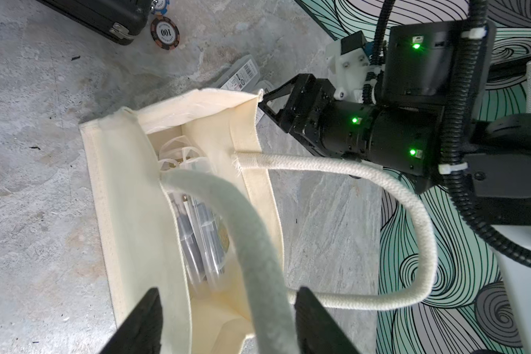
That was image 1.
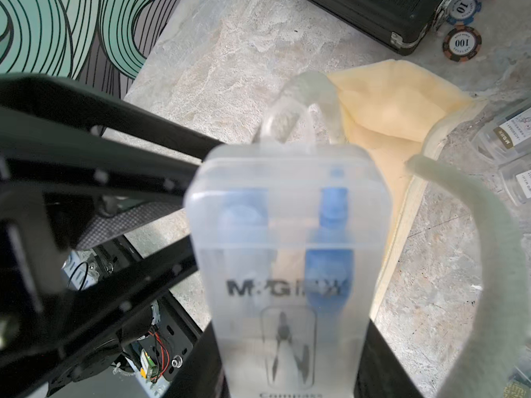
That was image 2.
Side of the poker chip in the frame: right.
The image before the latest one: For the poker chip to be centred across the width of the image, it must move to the right.
